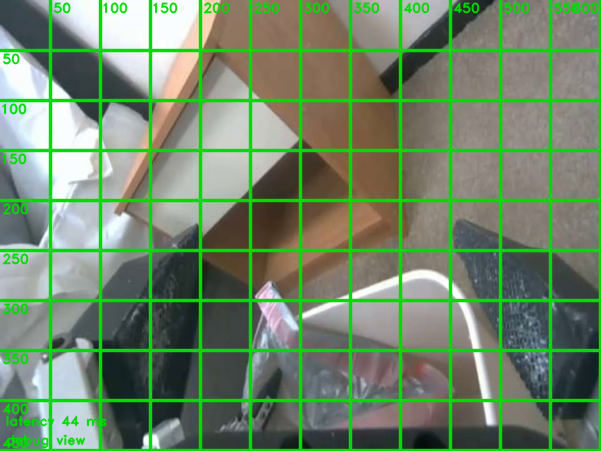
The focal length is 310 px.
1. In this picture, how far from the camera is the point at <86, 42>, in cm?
73.8cm
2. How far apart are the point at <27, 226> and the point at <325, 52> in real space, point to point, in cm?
74.1cm
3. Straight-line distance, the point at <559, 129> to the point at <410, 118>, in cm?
29.7cm
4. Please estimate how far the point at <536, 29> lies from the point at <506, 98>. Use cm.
11.2cm
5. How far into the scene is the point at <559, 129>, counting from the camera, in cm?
47.6cm
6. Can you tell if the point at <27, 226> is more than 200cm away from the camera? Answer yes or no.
no
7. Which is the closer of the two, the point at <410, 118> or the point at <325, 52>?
the point at <325, 52>
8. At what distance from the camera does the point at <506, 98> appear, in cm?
55.7cm
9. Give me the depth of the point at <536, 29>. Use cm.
55.6cm
